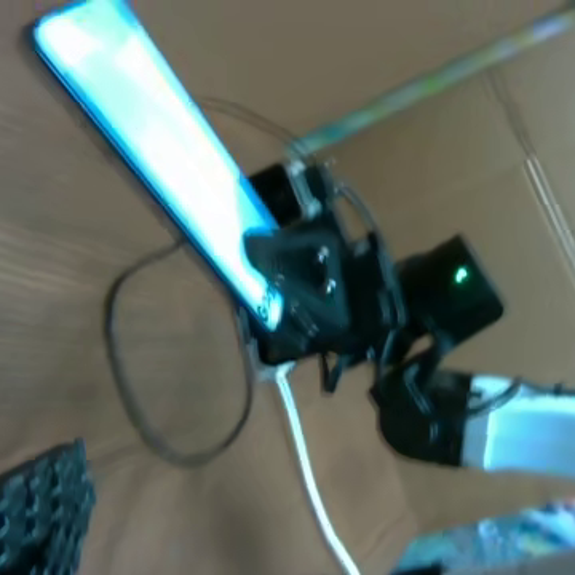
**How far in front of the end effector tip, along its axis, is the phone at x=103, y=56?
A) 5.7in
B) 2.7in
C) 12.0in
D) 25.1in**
A) 5.7in

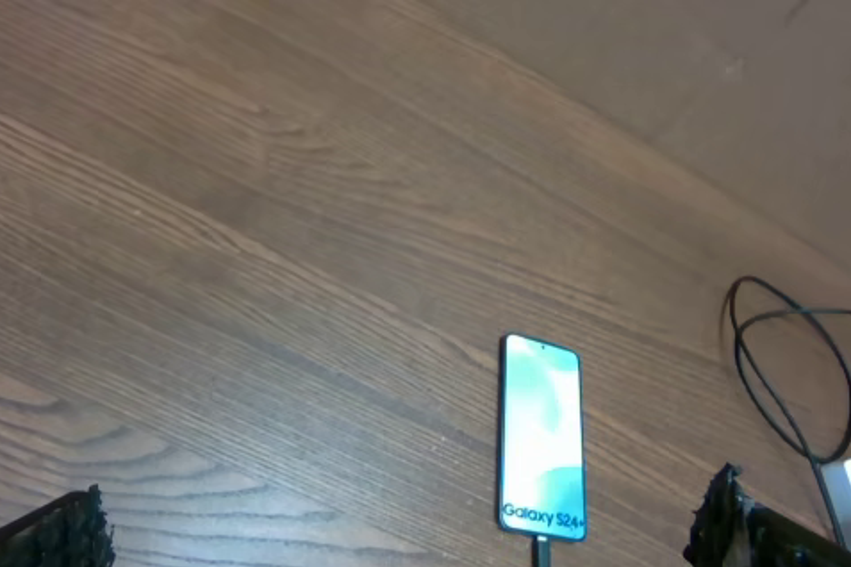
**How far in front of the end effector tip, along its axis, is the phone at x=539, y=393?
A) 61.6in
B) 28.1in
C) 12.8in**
C) 12.8in

